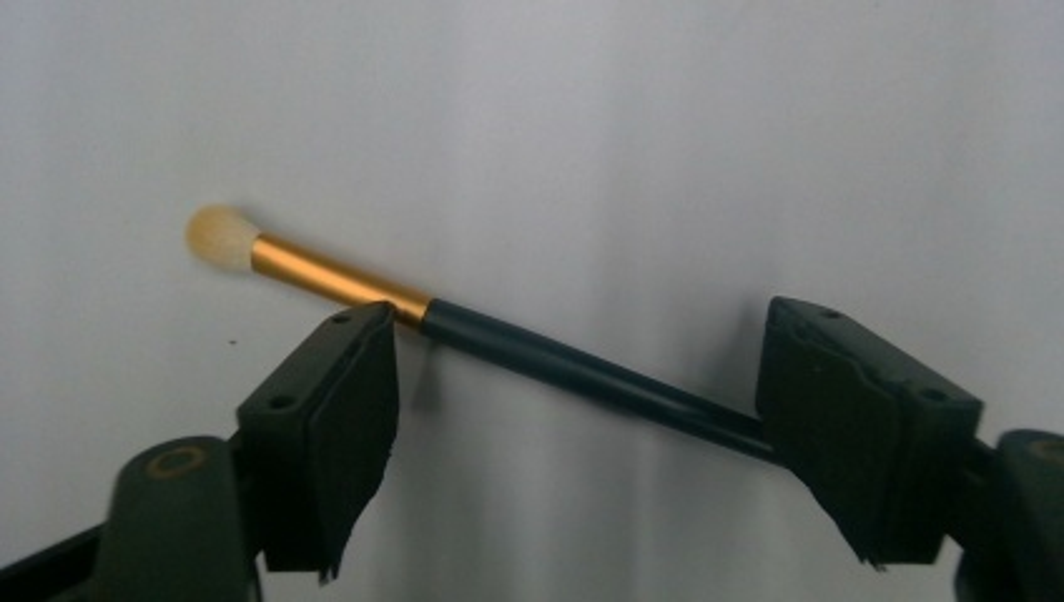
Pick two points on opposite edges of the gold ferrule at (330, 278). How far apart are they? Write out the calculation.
Real size ≈ 3.6 cm
Opposite edges: (251, 248), (422, 313)
Size in pixels = sqrt((422 - 251)^2 + (313 - 248)^2) = 183 px
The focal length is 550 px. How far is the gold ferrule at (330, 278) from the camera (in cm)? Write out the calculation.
Distance from the camera = focal length * real size / size in pixels = 550 * 3.6 / 183 = 10.8 cm
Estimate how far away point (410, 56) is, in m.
0.104
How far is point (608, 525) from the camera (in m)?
0.106
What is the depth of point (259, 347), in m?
0.108
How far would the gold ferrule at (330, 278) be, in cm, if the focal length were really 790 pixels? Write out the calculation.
Distance from the camera = focal length * real size / size in pixels = 790 * 3.6 / 183 = 15.5 cm
